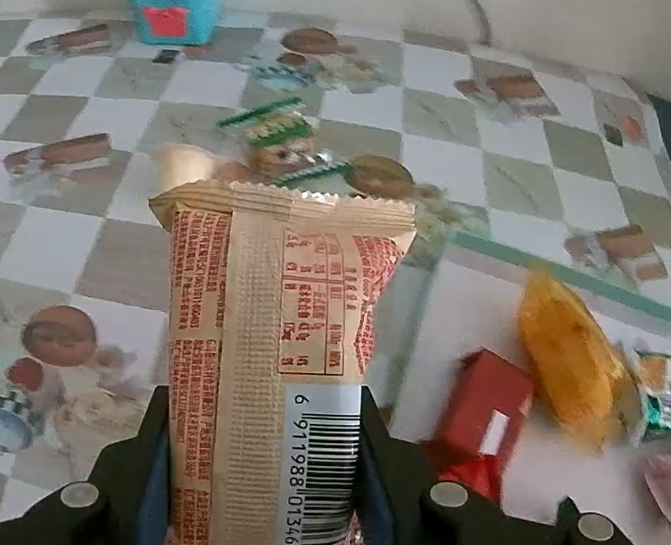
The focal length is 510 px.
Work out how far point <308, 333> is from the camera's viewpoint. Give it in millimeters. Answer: 98 millimeters
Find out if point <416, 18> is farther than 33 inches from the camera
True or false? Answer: False
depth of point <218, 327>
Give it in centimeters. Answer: 9.7 centimeters
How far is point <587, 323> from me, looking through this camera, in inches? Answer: 10.2 inches
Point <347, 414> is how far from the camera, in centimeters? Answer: 9.5 centimeters
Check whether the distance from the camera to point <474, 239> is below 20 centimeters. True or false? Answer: False
